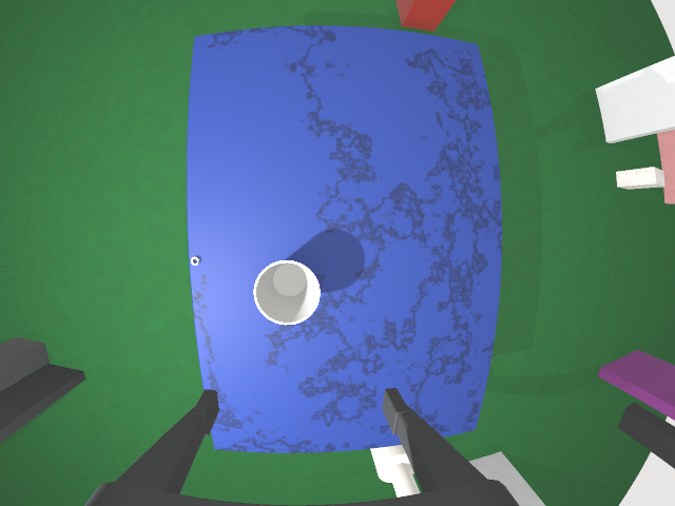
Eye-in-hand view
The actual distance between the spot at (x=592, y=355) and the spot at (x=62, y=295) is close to 3036 mm.
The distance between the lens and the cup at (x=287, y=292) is 478 mm.
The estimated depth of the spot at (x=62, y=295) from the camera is 1042 mm.
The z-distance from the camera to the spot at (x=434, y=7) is 959 mm.
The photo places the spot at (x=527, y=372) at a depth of 1354 mm.
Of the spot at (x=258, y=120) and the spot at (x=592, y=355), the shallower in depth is the spot at (x=258, y=120).
